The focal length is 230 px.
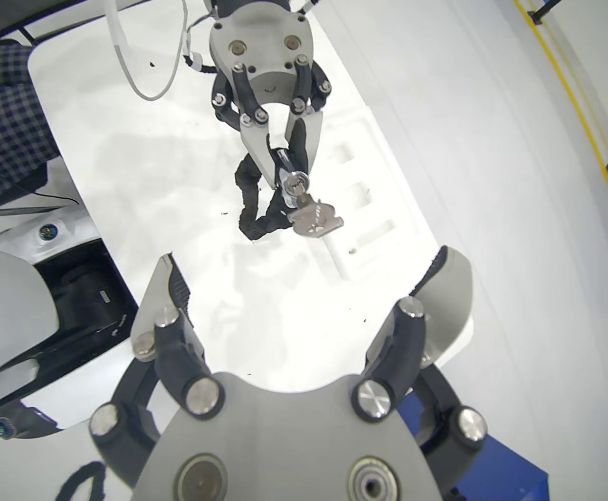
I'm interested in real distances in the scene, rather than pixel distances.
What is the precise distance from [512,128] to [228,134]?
1957 mm

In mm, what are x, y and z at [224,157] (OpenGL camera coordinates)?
(-145, 162, -440)

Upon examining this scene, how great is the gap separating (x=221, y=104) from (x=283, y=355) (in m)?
0.43

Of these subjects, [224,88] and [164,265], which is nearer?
[164,265]

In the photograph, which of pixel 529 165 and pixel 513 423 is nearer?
pixel 513 423

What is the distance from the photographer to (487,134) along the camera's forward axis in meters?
1.38

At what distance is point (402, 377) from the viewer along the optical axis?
0.07m

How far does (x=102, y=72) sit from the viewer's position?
40.2cm

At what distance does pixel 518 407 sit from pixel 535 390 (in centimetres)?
17.4

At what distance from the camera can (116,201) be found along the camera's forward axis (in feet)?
1.29

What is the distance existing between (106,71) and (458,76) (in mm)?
1843

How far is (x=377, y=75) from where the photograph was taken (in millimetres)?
1240

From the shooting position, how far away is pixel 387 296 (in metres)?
0.49

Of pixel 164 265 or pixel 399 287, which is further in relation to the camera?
pixel 399 287

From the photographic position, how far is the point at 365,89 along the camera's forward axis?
3.993ft

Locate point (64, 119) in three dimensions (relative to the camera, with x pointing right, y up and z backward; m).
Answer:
(-0.430, 0.222, -0.384)

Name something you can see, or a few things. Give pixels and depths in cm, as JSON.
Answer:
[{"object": "white foam tray", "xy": [376, 129], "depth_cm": 47.6}]

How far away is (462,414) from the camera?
0.211 feet
